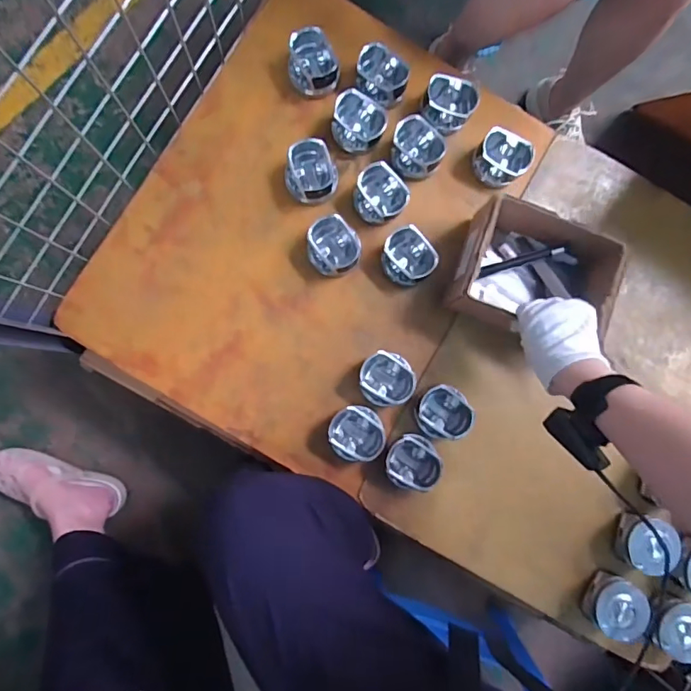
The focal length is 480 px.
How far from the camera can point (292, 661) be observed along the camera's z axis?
16.13 inches

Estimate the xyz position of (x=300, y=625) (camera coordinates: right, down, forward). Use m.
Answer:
(-0.040, 0.248, 0.420)

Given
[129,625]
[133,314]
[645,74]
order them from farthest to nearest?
[645,74] > [133,314] > [129,625]

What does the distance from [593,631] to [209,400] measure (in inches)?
24.88

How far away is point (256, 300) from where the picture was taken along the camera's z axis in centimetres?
68.6

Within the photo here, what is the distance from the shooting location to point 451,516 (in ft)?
2.258

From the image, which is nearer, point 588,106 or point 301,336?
point 301,336

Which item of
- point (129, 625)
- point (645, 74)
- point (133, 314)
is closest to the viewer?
point (129, 625)

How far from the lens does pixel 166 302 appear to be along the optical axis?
0.671m

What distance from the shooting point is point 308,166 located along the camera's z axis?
0.669 meters

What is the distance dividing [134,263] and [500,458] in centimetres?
59.3

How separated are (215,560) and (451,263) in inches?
19.12

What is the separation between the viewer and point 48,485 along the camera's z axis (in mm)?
817

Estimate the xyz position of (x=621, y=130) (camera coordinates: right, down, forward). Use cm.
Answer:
(57.0, -44.4, 98.4)

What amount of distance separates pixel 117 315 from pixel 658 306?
2.593 ft

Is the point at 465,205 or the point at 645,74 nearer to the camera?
the point at 465,205

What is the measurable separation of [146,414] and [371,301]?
1.701 feet

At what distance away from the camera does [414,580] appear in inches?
36.58

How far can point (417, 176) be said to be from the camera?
69.4cm

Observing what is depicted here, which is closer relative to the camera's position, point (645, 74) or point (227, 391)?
point (227, 391)

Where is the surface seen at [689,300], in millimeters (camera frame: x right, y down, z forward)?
(526, -68, 729)

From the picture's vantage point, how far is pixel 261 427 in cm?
66.9

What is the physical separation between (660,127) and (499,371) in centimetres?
66.7
